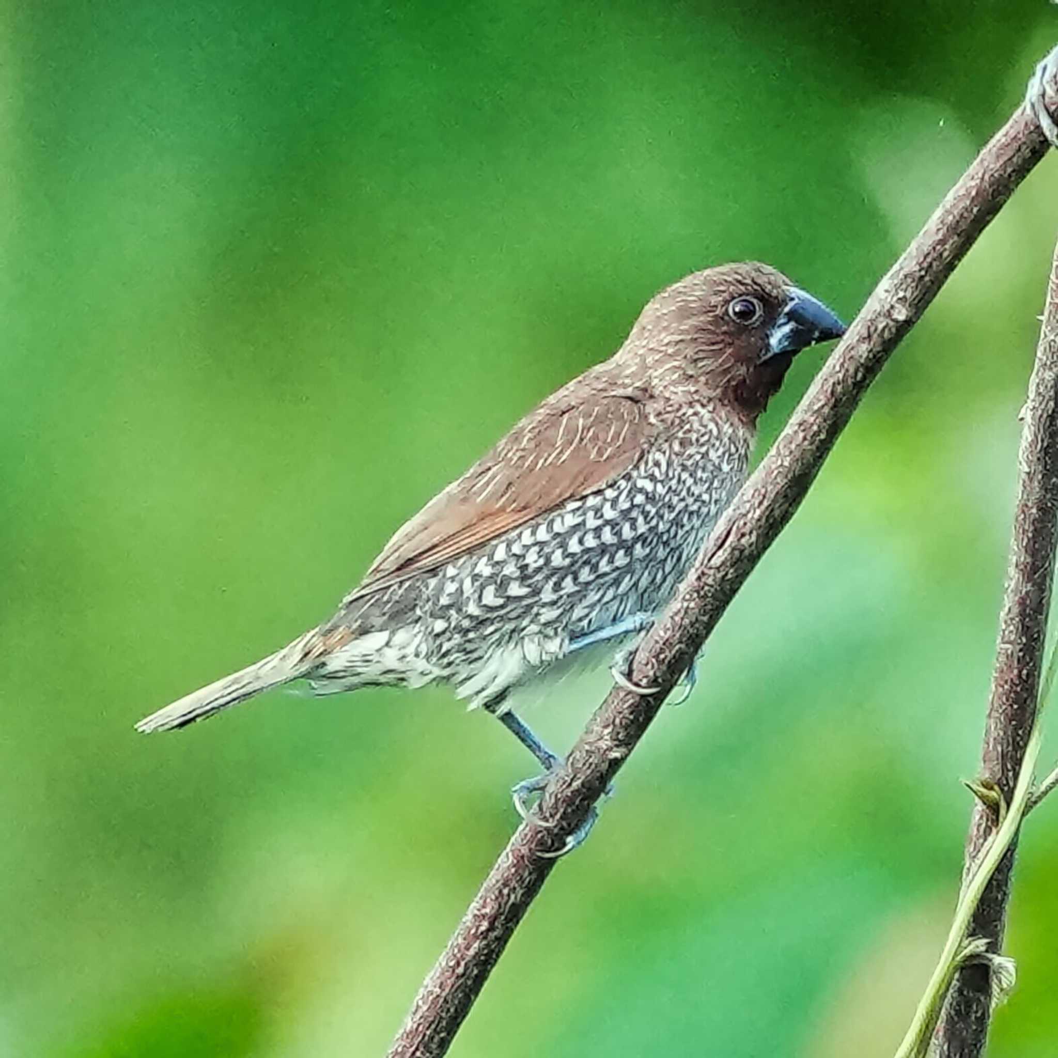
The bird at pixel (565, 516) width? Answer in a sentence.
To fit around the bird at pixel (565, 516), the fingers should spread 3.9 cm.
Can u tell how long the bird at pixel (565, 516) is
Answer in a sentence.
The longest side of the bird at pixel (565, 516) is approximately 11.0 cm.
